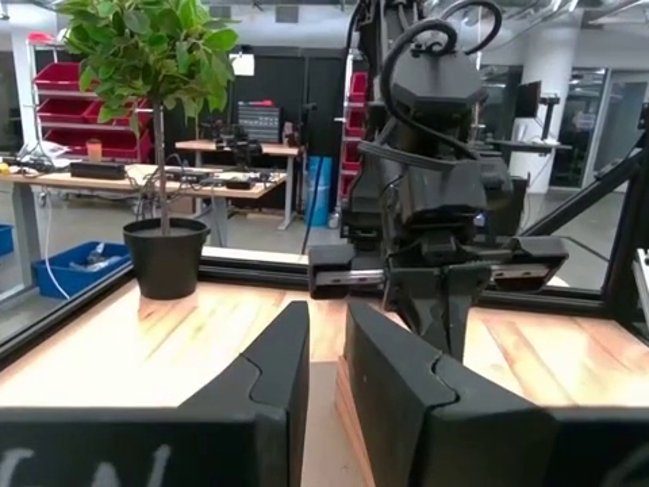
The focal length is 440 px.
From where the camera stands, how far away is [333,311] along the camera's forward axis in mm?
612

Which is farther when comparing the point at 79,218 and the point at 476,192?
the point at 79,218

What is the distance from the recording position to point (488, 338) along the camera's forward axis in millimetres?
567

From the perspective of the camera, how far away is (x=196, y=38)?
53.7 centimetres

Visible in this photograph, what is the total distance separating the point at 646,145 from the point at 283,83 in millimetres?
3736

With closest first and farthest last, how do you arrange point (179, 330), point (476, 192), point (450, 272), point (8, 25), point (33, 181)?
point (476, 192) < point (450, 272) < point (179, 330) < point (33, 181) < point (8, 25)

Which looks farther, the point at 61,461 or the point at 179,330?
the point at 179,330

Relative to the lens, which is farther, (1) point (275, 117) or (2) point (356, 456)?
(1) point (275, 117)

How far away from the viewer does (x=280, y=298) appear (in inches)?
25.23

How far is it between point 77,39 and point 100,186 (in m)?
1.573

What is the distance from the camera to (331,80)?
155.95 inches

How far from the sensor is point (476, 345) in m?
0.548

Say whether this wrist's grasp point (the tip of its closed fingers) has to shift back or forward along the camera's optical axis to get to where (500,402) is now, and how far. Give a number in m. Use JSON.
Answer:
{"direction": "back", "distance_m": 0.048}

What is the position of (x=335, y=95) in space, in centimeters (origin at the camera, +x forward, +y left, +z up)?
(396.2, -9.4, 133.1)

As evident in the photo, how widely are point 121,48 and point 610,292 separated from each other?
0.731 meters

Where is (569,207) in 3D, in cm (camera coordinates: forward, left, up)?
(62.2, -33.3, 4.9)

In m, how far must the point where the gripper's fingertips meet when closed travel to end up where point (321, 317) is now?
0.487

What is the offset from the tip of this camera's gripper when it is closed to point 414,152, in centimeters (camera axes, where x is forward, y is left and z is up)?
(22.3, -6.5, 8.8)

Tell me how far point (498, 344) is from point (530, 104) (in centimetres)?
360.0

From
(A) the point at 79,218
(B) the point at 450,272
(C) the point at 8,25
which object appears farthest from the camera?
(C) the point at 8,25

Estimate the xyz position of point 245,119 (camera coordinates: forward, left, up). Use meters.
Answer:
(3.850, 0.709, 1.099)

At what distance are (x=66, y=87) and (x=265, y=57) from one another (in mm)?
1786

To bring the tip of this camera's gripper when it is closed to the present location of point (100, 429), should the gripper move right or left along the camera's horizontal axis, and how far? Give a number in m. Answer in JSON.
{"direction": "left", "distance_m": 0.019}

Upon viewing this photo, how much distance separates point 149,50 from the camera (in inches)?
20.28

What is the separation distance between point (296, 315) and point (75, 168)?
2323 millimetres

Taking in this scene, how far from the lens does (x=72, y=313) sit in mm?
526

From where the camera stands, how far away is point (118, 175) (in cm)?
201.8
